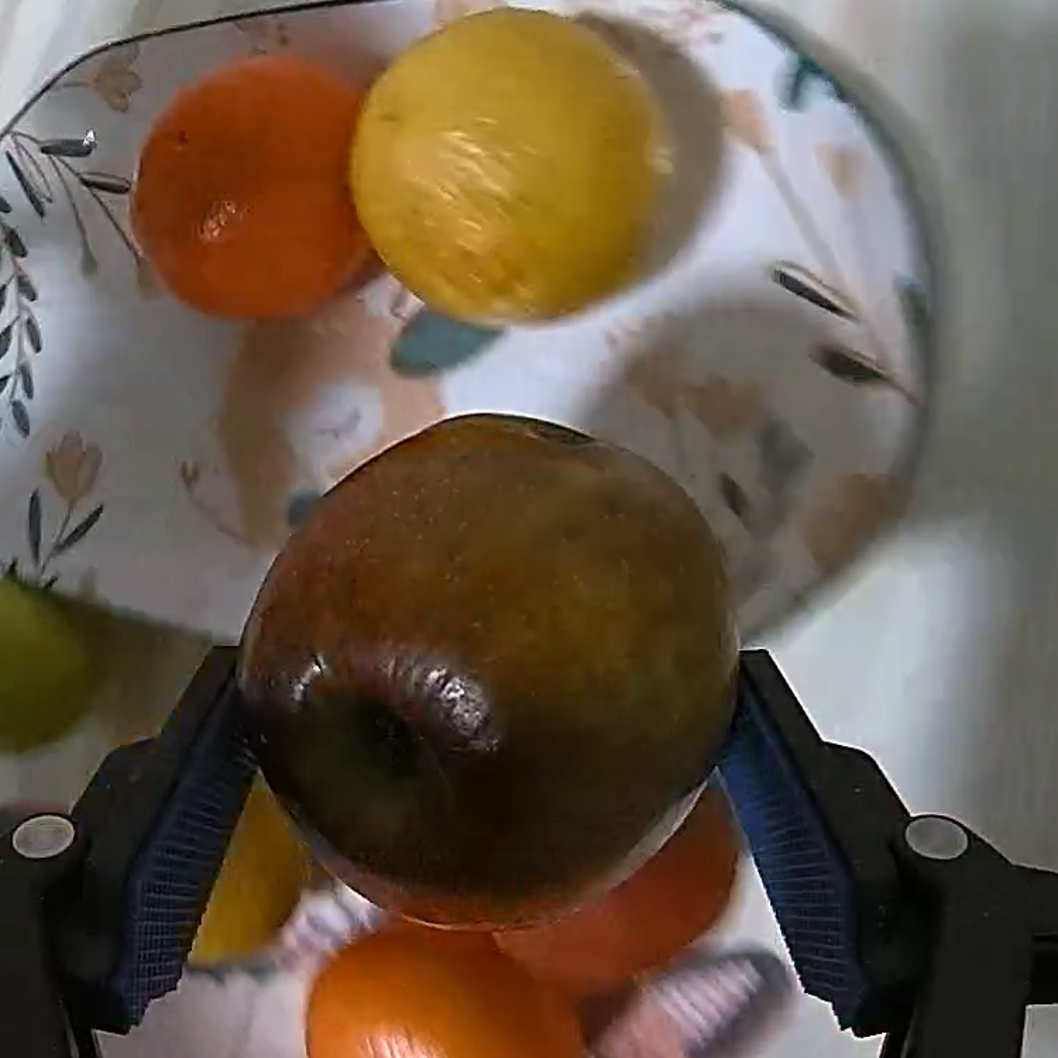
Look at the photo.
Could you tell me whether the brown-red apple located at (x=491, y=666) would fit into a gap 11 centimetres wide?
A: Yes
B: No

A

which is deeper the yellow fruit located at (x=507, y=165) or the brown-red apple located at (x=491, y=666)
A: the yellow fruit
B: the brown-red apple

A

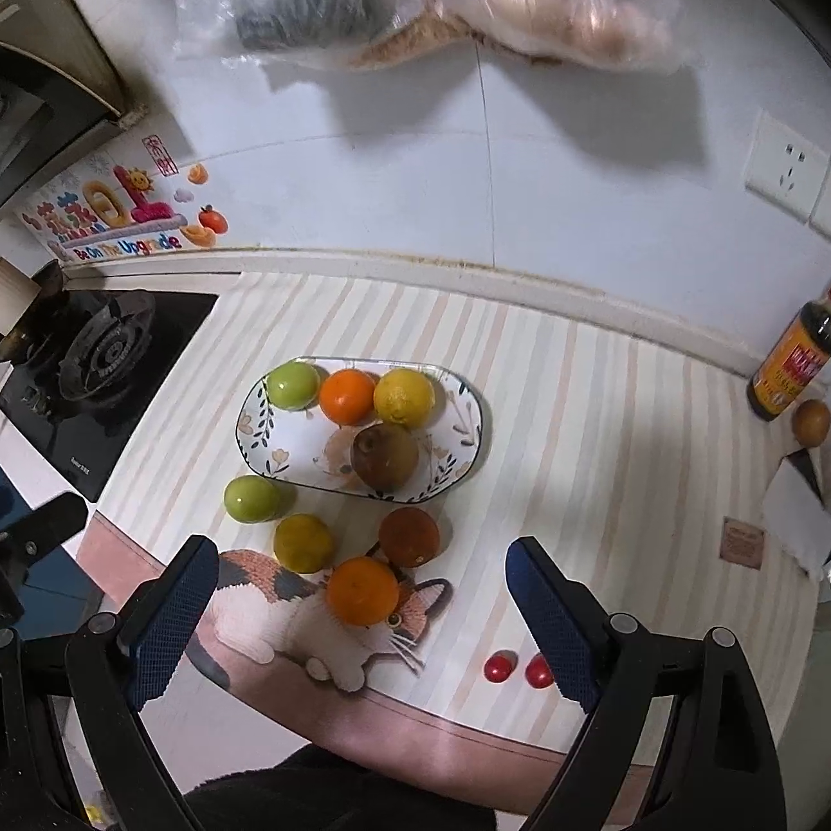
Could you tell me whether the yellow citrus located at (x=303, y=542) would fit into a gap 3 centimetres wide?
A: No
B: Yes

A

which is deeper the green apple located at (x=253, y=500) or the orange located at (x=362, y=590)
A: the orange
B: the green apple

B

